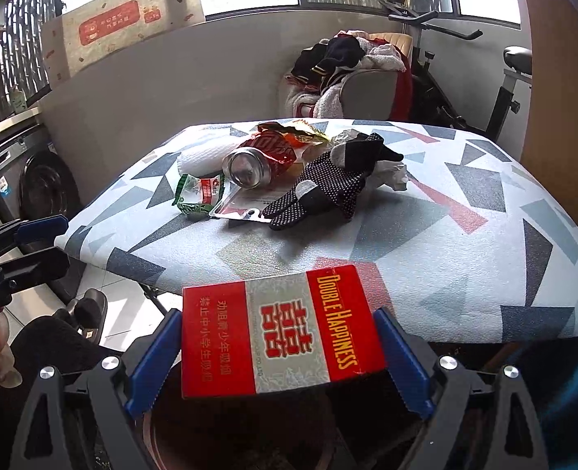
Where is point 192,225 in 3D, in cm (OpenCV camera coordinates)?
(-12.1, -1.2, 30.2)

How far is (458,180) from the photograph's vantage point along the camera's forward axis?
0.312 m

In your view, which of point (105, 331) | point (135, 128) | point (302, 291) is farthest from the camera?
point (135, 128)

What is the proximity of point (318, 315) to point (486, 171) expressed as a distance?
16.90 inches

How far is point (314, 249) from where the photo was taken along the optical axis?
24.2 cm

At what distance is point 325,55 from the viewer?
0.913 meters

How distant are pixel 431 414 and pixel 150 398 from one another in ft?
0.296

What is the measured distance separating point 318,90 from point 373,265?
40.98 inches

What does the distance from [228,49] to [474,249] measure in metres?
1.355

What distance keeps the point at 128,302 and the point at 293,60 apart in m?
1.425

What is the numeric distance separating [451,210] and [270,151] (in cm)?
25.3

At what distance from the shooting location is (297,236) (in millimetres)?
260

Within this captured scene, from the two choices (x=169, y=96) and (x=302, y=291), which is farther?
(x=169, y=96)

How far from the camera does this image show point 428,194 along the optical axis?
0.958 feet

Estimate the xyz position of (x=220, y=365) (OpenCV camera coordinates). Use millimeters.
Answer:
(-27, 53, 89)

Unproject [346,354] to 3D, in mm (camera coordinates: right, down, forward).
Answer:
(24, 48, 93)

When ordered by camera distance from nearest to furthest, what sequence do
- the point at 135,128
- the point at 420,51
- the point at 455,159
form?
the point at 455,159 < the point at 420,51 < the point at 135,128

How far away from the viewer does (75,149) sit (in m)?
1.001

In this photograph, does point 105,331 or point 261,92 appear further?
point 261,92

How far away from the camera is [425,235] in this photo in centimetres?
23.6

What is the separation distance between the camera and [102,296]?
81.8 cm

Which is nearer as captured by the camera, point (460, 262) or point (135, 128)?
point (460, 262)

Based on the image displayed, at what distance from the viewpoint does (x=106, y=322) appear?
758 mm
